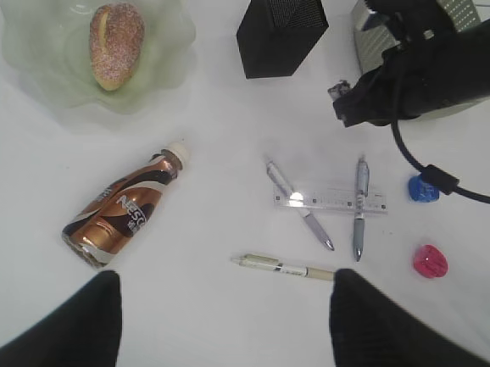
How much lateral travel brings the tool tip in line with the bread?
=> 0.121 m to the left.
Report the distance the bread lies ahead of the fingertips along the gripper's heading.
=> 0.412 m.
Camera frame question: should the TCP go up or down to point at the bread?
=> Up.
